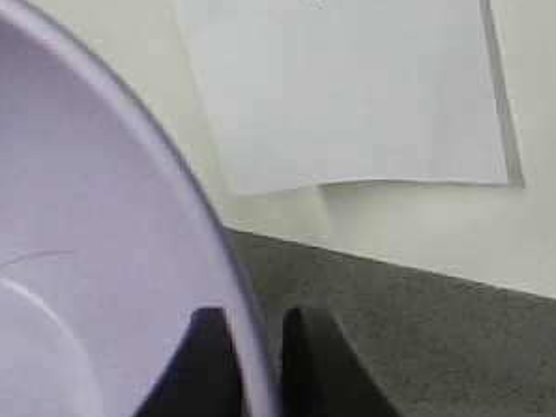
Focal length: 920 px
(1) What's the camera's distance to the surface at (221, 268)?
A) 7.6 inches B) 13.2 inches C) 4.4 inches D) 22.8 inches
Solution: C
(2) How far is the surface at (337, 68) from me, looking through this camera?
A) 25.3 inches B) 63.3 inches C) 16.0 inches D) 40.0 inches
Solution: A
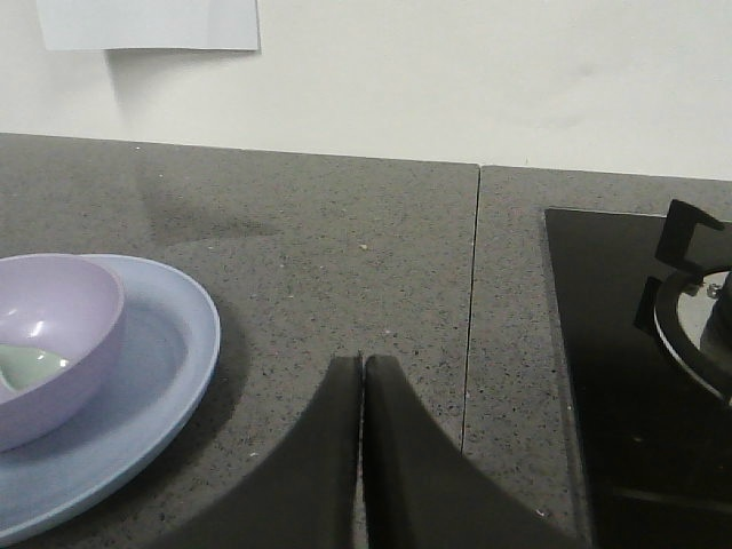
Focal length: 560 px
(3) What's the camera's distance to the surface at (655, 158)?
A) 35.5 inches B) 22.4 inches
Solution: B
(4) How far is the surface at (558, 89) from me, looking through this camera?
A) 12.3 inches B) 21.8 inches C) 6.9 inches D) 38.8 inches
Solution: B
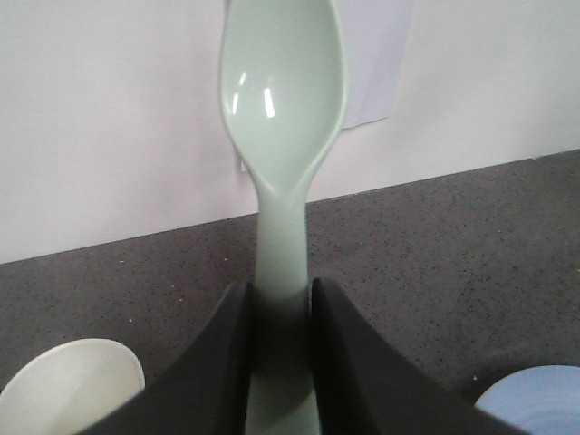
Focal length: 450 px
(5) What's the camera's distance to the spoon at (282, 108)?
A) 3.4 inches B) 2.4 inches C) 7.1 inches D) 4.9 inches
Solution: D
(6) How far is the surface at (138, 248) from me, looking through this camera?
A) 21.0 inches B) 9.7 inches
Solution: A
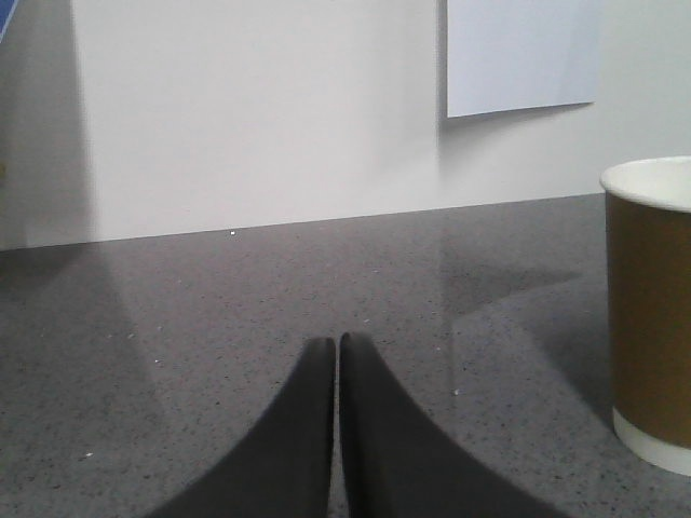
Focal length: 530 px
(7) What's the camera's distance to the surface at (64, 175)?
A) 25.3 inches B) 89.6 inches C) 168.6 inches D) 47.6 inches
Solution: A
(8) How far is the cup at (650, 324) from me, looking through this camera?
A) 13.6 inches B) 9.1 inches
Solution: B
